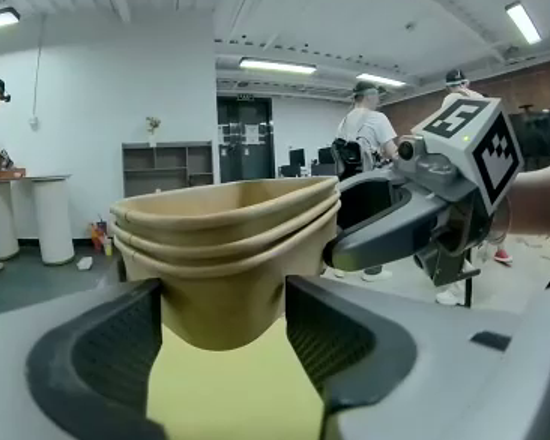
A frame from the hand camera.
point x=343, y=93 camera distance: 14.6 feet
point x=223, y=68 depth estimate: 9.7 feet
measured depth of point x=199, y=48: 5.7 feet
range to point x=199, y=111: 6.2 feet
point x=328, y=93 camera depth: 14.3 feet
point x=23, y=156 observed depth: 4.0 feet
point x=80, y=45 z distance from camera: 3.9 feet
